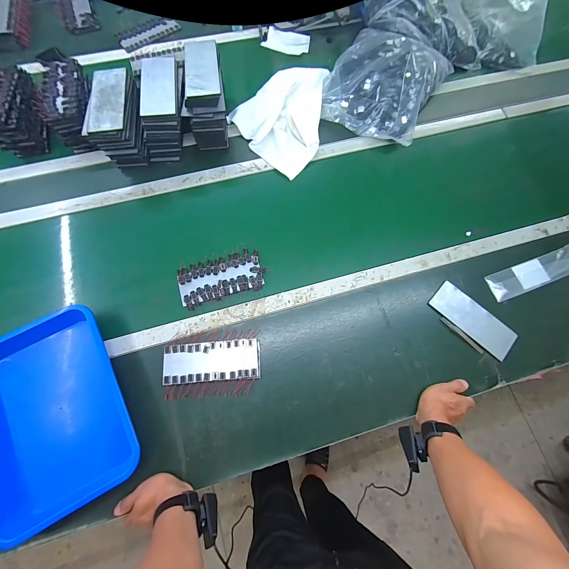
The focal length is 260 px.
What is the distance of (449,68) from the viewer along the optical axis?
2.499 ft

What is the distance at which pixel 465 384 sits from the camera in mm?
564

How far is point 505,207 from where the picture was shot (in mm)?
674

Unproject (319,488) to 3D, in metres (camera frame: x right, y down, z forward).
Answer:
(0.145, 0.842, 1.054)

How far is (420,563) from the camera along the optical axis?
3.443 ft

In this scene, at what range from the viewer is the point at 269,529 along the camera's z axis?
58.1 centimetres

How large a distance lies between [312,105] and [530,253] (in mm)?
715

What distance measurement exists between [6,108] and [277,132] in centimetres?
67.0

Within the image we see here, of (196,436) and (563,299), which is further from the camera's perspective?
(563,299)

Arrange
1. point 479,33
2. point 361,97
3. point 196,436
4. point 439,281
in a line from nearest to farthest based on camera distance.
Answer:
point 196,436, point 439,281, point 361,97, point 479,33

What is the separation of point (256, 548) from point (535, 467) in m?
1.443

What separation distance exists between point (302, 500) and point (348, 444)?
1.001ft

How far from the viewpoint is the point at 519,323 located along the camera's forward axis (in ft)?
2.091

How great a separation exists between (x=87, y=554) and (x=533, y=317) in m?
1.741

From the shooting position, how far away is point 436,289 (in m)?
0.627

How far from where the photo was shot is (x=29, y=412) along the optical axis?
526 millimetres

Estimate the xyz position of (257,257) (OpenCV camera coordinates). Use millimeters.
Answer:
(-67, -68, 639)

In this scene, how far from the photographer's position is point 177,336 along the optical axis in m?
0.569

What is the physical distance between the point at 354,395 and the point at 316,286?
25.9cm

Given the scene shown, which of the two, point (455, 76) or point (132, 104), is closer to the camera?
point (132, 104)

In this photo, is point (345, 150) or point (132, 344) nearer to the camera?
point (132, 344)

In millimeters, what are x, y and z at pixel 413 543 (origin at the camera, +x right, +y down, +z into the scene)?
(542, 1085, 1072)

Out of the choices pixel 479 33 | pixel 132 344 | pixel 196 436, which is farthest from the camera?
pixel 479 33
